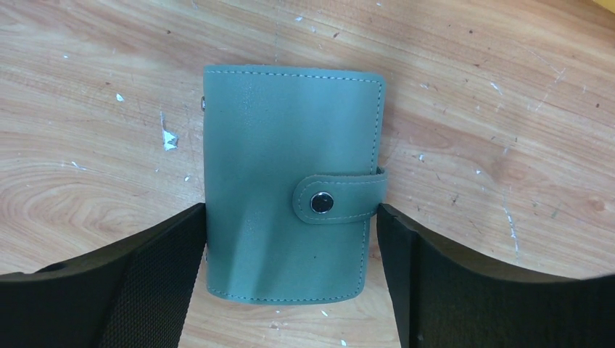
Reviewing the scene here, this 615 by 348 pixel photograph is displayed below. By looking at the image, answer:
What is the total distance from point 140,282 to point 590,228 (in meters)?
0.20

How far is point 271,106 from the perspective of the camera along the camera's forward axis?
4.70 inches

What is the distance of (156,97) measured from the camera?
14.2 cm

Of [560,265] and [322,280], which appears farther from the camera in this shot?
[560,265]

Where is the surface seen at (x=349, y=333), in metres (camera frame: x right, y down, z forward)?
(0.024, 0.087, 0.168)

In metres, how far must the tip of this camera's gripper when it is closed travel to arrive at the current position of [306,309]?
0.06

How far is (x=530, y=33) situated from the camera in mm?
138

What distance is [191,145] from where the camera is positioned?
14.6 cm

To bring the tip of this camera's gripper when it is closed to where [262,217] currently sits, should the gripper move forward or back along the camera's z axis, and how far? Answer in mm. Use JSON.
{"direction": "back", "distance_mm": 20}

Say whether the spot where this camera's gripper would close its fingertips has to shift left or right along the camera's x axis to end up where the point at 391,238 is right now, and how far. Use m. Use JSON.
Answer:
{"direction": "right", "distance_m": 0.041}

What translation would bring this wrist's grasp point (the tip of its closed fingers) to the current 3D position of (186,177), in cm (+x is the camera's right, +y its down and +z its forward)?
(-5.1, -1.7, 0.1)

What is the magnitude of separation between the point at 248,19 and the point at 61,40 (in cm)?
8.4

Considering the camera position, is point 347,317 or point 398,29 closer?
point 398,29

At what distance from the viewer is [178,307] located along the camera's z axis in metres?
0.12

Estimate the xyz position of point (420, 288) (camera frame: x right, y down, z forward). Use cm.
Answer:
(3.5, 3.6, 9.5)

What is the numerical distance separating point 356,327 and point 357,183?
8.7 cm

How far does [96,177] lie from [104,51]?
0.06 m

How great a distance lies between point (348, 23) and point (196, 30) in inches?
2.64

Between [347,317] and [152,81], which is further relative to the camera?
[347,317]

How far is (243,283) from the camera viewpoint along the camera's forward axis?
0.445 ft

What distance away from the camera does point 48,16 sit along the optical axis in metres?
0.13

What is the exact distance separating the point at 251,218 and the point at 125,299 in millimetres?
56

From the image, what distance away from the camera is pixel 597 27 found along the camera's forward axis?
0.452 ft

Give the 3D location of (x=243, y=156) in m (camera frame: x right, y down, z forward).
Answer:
(-0.024, -0.006, 0.124)

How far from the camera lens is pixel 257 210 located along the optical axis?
5.08 inches
